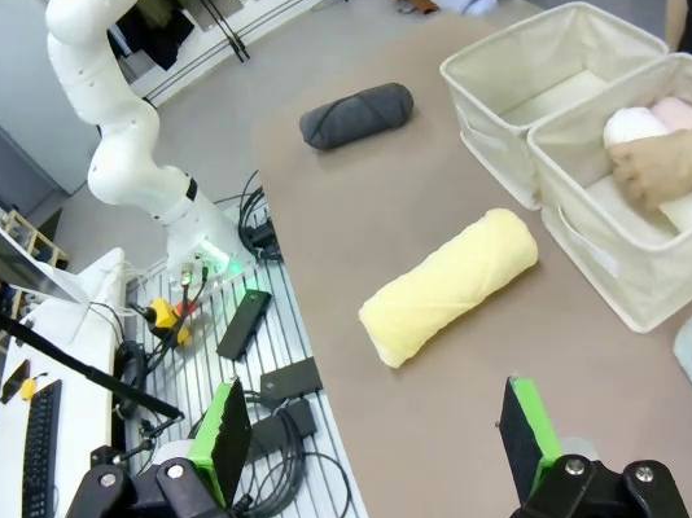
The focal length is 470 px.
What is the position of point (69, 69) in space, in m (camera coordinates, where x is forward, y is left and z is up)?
(0.637, 0.458, 0.312)

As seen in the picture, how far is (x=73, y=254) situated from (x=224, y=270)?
3021 millimetres

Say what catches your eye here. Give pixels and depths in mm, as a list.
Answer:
- white rolled towel (625, 130): 479 mm

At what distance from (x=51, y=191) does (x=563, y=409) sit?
17.153ft

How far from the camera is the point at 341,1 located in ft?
12.38

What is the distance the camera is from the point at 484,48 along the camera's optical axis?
636 mm

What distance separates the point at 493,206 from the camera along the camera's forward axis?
2.069 ft

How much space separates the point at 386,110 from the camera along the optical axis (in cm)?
78.9

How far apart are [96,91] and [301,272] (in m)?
0.47

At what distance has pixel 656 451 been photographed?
1.193 ft

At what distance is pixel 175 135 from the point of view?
139.92 inches

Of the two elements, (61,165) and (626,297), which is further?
(61,165)

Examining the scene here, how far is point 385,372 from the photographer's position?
559 millimetres

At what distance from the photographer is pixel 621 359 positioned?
0.43m

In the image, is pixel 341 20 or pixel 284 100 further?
pixel 341 20

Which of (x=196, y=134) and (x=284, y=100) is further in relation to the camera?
(x=196, y=134)

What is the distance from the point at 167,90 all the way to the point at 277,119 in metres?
3.71

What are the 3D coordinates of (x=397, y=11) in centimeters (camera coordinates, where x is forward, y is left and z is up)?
(316.4, -36.7, 185.3)
